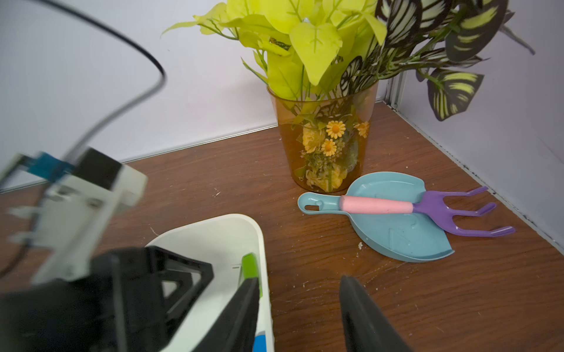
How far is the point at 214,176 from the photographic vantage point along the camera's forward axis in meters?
0.460

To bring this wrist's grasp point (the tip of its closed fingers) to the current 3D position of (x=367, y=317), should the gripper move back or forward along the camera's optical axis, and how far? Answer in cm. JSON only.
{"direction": "back", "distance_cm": 2.2}

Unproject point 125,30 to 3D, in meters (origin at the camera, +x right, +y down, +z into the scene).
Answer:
(-0.333, -0.274, 0.395)

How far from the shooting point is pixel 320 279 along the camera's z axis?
261mm

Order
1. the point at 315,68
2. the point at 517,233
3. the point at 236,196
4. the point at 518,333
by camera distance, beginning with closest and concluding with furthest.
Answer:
the point at 315,68 < the point at 518,333 < the point at 517,233 < the point at 236,196

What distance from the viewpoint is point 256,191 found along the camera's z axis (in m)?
0.401

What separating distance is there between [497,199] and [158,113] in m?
0.703

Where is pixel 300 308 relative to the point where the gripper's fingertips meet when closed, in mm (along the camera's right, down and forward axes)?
(11, 99, 146)

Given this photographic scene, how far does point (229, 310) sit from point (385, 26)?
185 mm

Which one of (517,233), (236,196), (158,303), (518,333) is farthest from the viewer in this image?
(236,196)

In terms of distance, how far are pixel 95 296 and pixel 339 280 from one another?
0.236 m

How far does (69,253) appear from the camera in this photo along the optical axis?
12.8 centimetres

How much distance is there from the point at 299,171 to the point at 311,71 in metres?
0.211

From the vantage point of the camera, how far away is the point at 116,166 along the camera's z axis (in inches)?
6.52

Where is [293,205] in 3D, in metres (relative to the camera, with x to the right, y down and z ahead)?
(0.004, 0.048, 0.358)

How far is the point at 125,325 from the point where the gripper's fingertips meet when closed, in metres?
0.101

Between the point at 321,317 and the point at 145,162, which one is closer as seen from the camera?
the point at 321,317

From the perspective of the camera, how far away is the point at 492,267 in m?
0.240

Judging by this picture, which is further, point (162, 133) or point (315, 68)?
point (162, 133)

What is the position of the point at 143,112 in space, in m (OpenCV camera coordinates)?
(-0.366, -0.150, 0.487)

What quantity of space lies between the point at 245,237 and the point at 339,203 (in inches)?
5.82

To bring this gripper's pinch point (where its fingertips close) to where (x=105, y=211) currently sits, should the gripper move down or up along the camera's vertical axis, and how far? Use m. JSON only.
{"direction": "up", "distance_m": 0.027}

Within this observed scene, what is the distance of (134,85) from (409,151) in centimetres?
62.4

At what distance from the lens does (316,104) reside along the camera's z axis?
0.256 m

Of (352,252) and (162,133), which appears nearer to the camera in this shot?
(352,252)

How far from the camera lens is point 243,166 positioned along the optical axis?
1.530 feet

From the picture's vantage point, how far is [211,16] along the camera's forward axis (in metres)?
0.231
